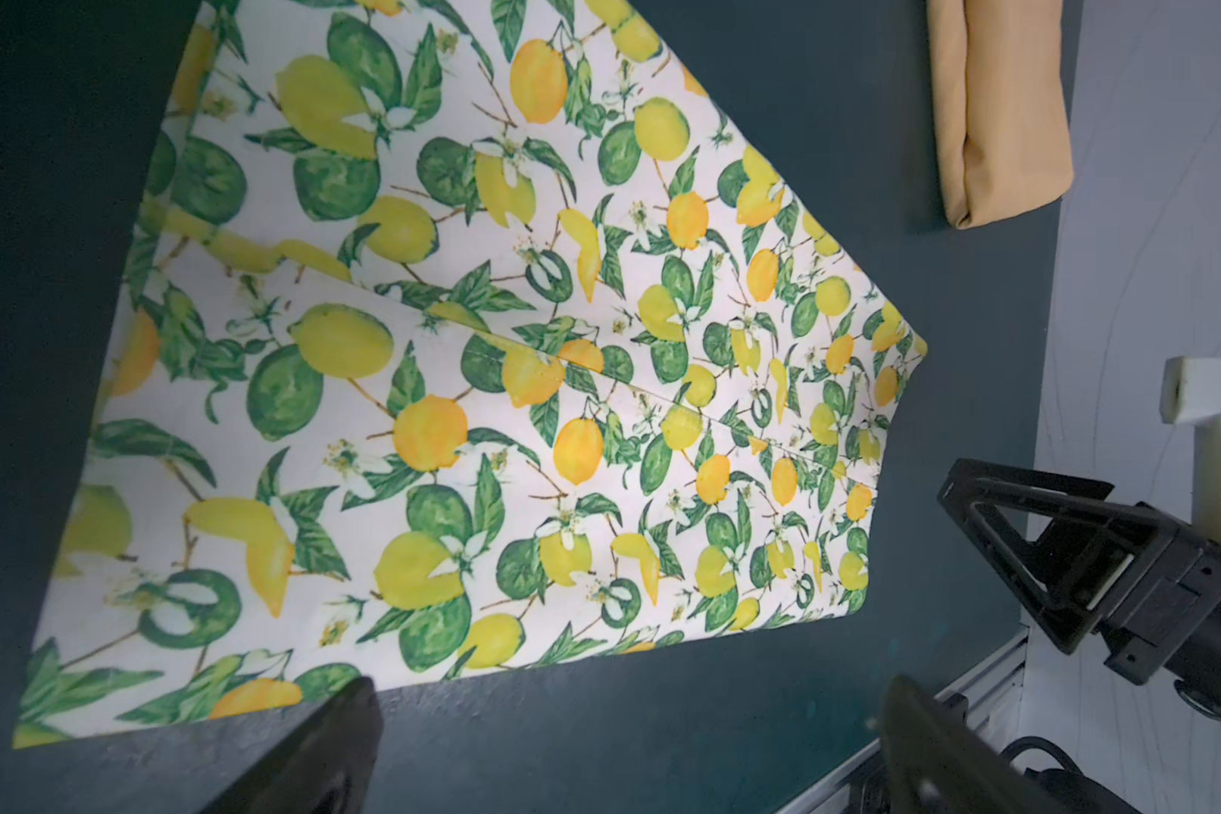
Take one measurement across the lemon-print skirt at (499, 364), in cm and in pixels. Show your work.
Physical span: about 40.2 cm
Opposite edges: (105, 364), (915, 364)
Span in pixels = 915 - 105 = 810 px
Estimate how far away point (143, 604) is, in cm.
13.0
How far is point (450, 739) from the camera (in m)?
0.184
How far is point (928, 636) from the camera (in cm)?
42.3
